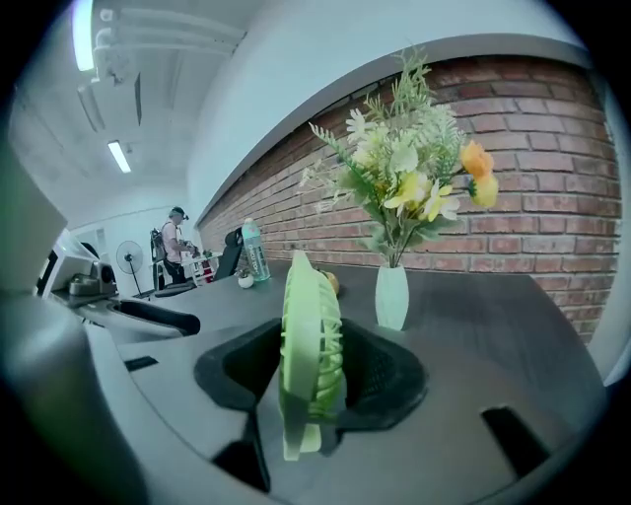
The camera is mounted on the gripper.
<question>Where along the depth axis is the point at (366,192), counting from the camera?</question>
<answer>The point at (366,192) lies at roughly 15.8 centimeters from the camera.</answer>
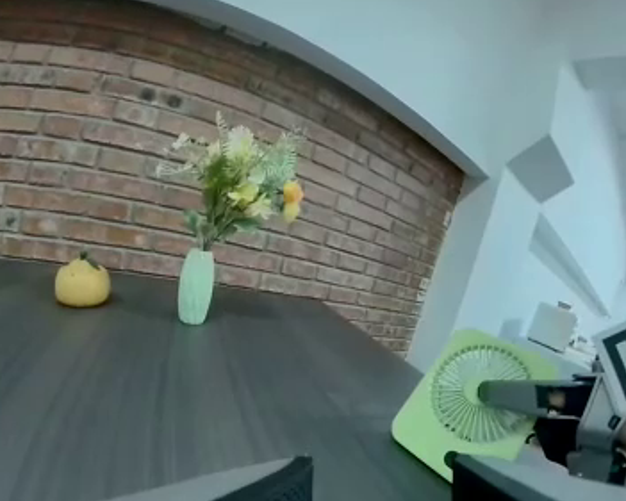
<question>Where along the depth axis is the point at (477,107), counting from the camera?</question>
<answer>The point at (477,107) lies at roughly 90.0 centimeters from the camera.</answer>
